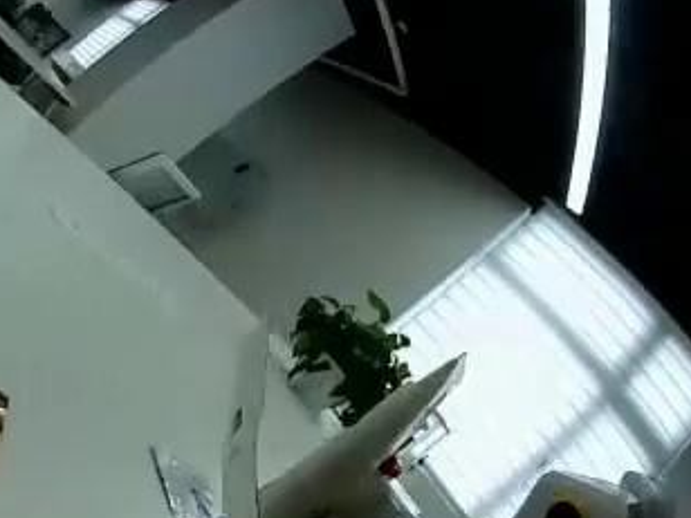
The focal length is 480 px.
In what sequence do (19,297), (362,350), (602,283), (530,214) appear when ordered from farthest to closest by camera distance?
1. (530,214)
2. (602,283)
3. (362,350)
4. (19,297)

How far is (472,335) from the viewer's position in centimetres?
276.2

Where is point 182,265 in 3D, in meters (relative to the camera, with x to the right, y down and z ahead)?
(-0.374, 0.009, 1.059)

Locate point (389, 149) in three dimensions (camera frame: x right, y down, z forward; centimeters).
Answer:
(34.5, -82.4, 348.6)

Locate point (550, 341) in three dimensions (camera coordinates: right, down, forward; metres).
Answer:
(1.246, 0.423, 2.635)

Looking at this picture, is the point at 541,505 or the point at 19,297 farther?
the point at 19,297

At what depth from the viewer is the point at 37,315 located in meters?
0.272

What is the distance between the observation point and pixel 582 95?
1.961 m

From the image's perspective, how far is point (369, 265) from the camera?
3053mm

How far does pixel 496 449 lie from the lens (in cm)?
239.8

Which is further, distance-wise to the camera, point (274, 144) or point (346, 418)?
point (274, 144)

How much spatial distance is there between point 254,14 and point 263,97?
1.284 m

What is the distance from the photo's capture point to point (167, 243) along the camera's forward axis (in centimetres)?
110.9

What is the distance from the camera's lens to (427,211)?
10.430 feet

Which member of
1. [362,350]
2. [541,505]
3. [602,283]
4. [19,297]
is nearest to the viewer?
[541,505]

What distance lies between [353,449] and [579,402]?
2691 millimetres

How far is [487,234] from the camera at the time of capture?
3038 mm

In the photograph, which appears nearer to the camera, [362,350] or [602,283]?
[362,350]

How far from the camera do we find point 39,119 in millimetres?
825

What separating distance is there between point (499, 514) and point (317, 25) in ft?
10.550

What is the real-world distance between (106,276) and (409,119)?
3.416 m

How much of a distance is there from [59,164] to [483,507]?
249.4 cm

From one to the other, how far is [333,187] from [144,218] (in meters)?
2.353
